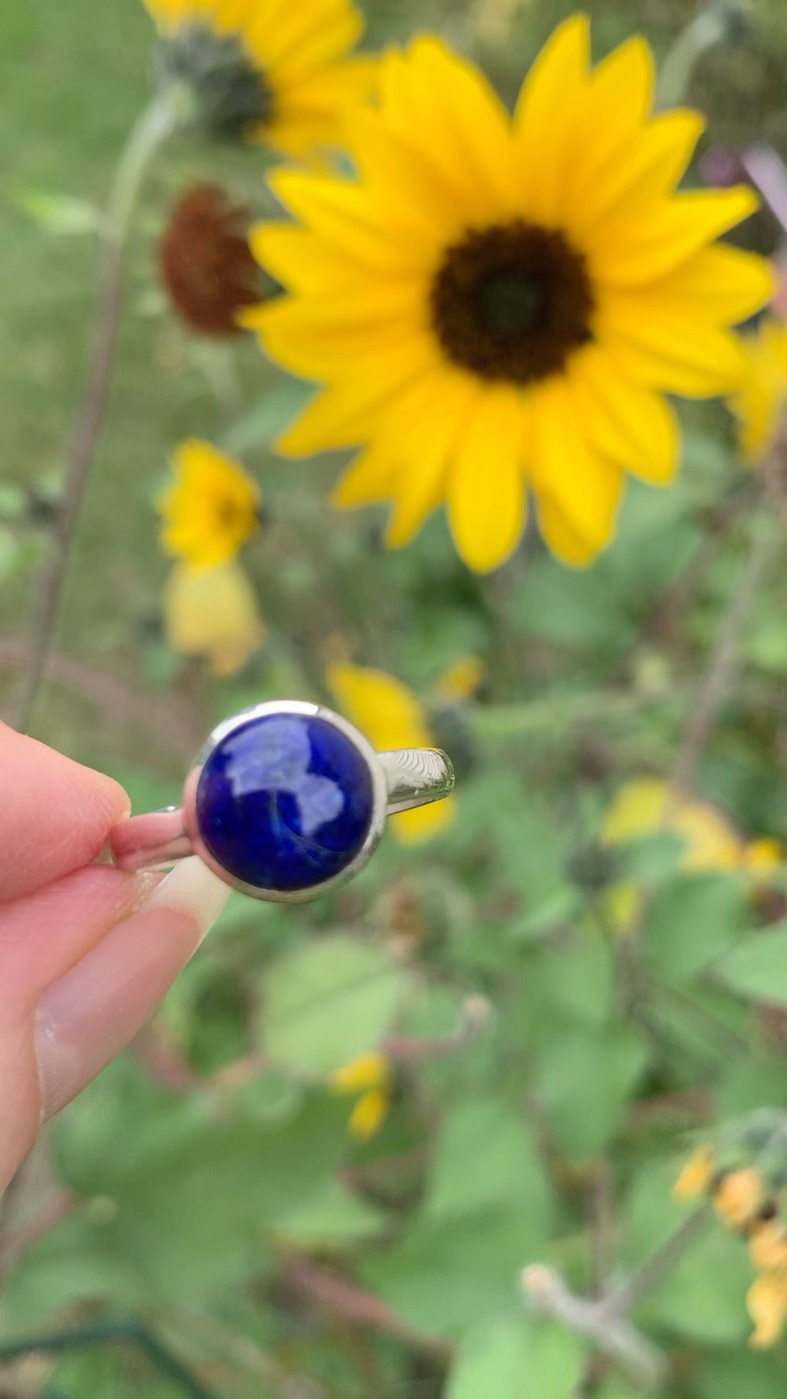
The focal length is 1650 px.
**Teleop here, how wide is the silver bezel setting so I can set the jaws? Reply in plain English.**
The silver bezel setting: about 1.3cm.

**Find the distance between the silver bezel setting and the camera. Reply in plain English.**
About 10.1cm from the camera.

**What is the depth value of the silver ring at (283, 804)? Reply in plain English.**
The camera is 9.8cm from the silver ring at (283, 804).

